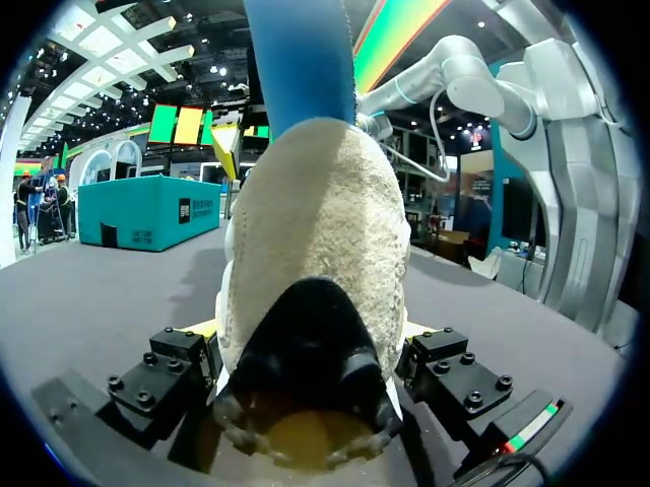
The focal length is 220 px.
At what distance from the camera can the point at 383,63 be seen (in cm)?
288.8

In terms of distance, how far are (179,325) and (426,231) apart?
10.038ft

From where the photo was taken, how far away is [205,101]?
172.76 inches

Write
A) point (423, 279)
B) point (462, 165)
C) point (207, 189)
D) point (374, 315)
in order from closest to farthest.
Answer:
point (374, 315), point (423, 279), point (207, 189), point (462, 165)

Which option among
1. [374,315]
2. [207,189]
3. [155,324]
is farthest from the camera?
[207,189]

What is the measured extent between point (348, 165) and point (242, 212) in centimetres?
3.9

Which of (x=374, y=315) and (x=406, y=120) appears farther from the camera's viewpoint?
(x=406, y=120)

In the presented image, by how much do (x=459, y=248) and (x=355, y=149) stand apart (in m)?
3.590

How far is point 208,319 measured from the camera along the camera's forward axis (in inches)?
6.12

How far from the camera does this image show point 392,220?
0.069 metres

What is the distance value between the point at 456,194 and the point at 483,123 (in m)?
1.863

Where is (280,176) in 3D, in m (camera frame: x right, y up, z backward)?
(-0.012, 0.022, -0.067)

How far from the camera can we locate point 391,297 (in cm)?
6.3

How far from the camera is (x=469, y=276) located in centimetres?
32.9

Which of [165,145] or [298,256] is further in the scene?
[165,145]

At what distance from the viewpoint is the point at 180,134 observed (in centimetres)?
437.8

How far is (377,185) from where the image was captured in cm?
6.9

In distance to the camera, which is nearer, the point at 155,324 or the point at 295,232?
the point at 295,232

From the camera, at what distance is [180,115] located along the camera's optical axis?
167.36 inches

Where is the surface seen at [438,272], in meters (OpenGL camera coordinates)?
(0.219, -0.054, -0.348)

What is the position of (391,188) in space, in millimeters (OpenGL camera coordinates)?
(26, 20, -72)

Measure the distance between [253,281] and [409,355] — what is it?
2.62 inches

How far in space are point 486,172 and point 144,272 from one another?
467.7 centimetres
